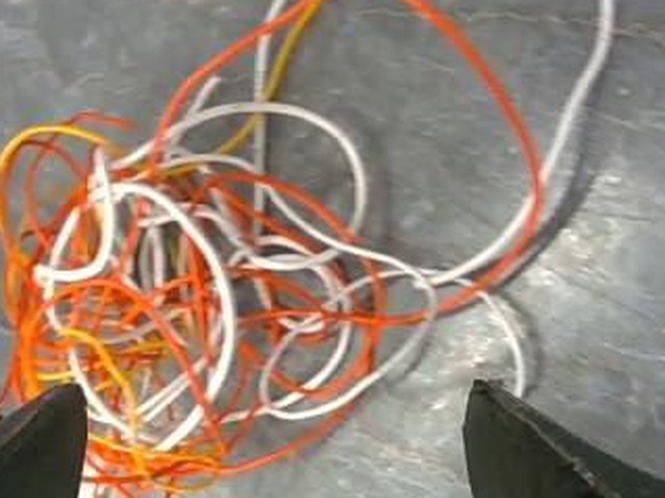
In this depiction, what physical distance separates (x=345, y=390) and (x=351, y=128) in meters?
0.077

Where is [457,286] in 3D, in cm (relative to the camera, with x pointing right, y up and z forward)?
(3.3, -1.0, 22.1)

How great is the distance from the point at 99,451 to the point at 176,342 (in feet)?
0.141

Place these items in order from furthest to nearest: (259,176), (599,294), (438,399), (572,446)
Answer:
(259,176)
(438,399)
(599,294)
(572,446)

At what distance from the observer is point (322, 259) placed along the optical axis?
220 mm

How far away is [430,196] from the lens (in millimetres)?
227

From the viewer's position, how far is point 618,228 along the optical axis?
199mm

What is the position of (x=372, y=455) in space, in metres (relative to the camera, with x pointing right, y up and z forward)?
(0.011, -0.059, 0.231)

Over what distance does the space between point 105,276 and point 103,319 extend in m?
0.023

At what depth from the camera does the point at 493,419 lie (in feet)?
0.433

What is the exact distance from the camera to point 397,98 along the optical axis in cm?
23.4

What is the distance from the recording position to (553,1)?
21.2 cm

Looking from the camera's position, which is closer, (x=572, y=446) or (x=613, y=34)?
(x=572, y=446)

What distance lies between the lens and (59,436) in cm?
13.0

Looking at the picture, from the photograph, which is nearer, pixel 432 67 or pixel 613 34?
pixel 613 34

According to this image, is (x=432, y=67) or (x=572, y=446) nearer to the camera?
(x=572, y=446)

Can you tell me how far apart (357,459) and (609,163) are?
10.5 centimetres

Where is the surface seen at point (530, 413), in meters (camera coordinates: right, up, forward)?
(0.030, -0.026, 0.126)

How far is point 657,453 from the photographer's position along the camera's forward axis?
190 mm

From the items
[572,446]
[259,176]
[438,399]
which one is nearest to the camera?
[572,446]

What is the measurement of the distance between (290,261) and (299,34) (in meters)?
0.070

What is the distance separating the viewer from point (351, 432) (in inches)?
9.26

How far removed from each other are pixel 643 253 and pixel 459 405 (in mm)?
60
